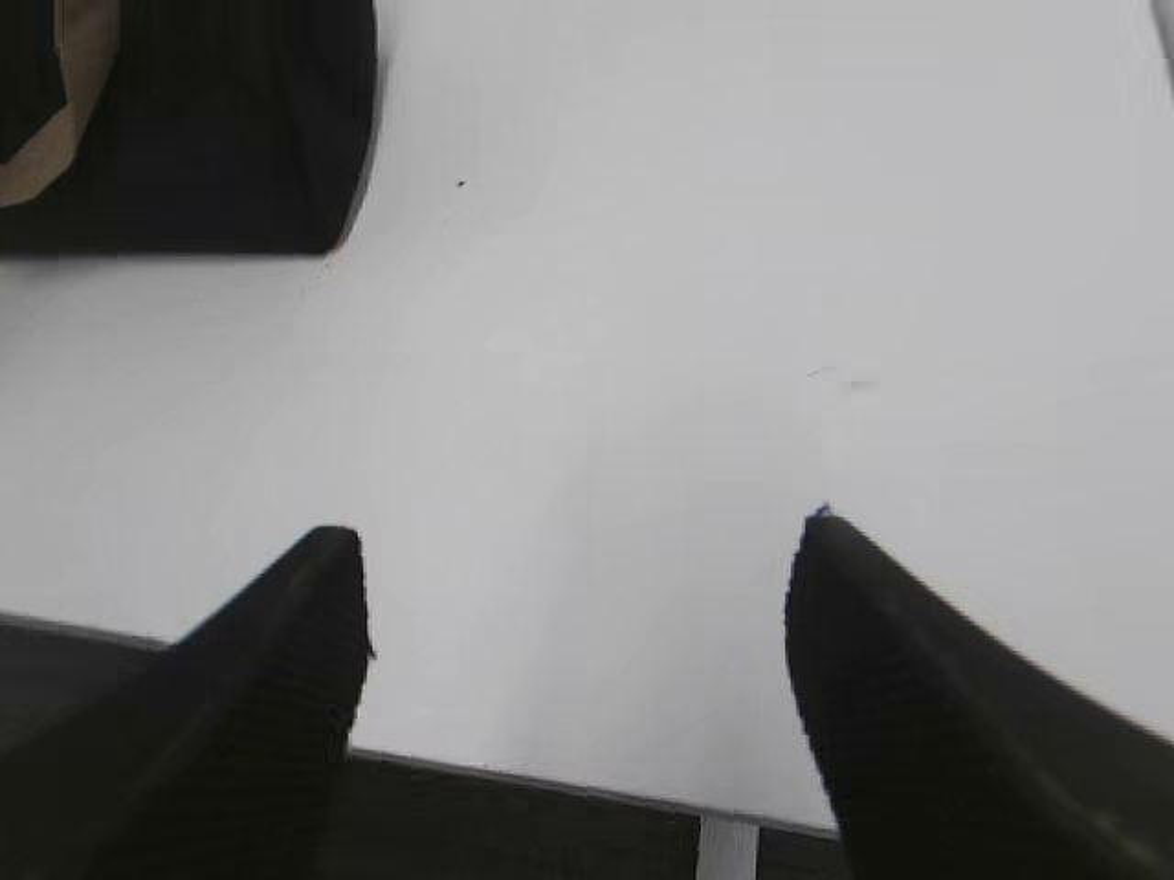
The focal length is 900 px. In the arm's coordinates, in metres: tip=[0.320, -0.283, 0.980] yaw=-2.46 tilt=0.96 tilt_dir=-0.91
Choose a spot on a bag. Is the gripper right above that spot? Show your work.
Bag: at (59, 44)
Where the gripper would land: (557, 806)
Gap right in the picture ≈ -0.180 m
Gap up in the picture ≈ 0.243 m
Picture right, in the arm's axes = (cos(yaw), sin(yaw)) = (cos(-2.46), sin(-2.46)) = (-0.777, -0.630)
Picture up, in the arm's axes = (-sin(yaw), cos(yaw)) = (0.630, -0.777)
Move = gap right × picture right + gap up × picture up = -0.180 × (-0.777, -0.630) + 0.243 × (0.630, -0.777) = (0.293, -0.075) m
New position = tip + move = (0.320, -0.283) + (0.293, -0.075) = (0.613, -0.358) m
Length of the move = √(0.293² + (-0.075)²) = 0.302 m
Lined up (within 0.02 m)? 0.302 ≥ 0.02, so no
